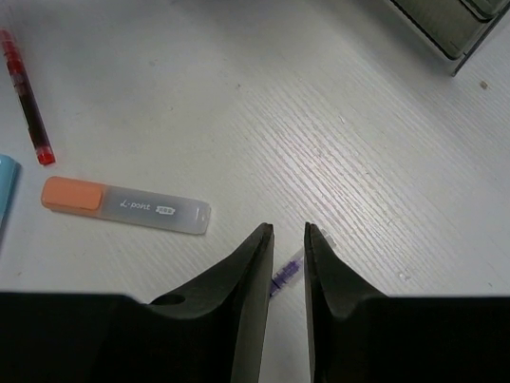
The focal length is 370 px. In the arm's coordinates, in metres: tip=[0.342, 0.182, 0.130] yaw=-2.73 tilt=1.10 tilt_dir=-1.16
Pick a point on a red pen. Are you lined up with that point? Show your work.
Red pen: at (15, 67)
Spot straight below the gripper: (295, 249)
Offset right in the image ≈ -0.216 m
Offset up in the image ≈ 0.136 m
Image right, in the arm's axes = (cos(yaw), sin(yaw)) = (cos(-2.73), sin(-2.73)) = (-0.916, -0.400)
Image up, in the arm's axes = (-sin(yaw), cos(yaw)) = (0.400, -0.916)
Move = offset right * image right + offset up * image up = -0.216 * (-0.916, -0.400) + 0.136 * (0.400, -0.916) = (0.252, -0.038) m
Target = tip + move = (0.342, 0.182) + (0.252, -0.038) = (0.594, 0.144) m
Length of the move = sqrt(0.252^2 + (-0.038)^2) = 0.255 m
Lined up (within 0.02 m)? 0.255 >= 0.02, so no
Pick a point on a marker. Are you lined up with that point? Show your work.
Marker: at (72, 196)
Spot straight below the gripper: (295, 249)
Offset right in the image ≈ -0.154 m
Offset up in the image ≈ 0.035 m
Image right, in the arm's axes = (cos(yaw), sin(yaw)) = (cos(-2.73), sin(-2.73)) = (-0.916, -0.400)
Image up, in the arm's axes = (-sin(yaw), cos(yaw)) = (0.400, -0.916)
Move = offset right * image right + offset up * image up = -0.154 * (-0.916, -0.400) + 0.035 * (0.400, -0.916) = (0.155, 0.030) m
Target = tip + move = (0.342, 0.182) + (0.155, 0.030) = (0.497, 0.212) m
Length of the move = sqrt(0.155^2 + 0.030^2) = 0.158 m
Lined up (within 0.02 m)? 0.158 >= 0.02, so no
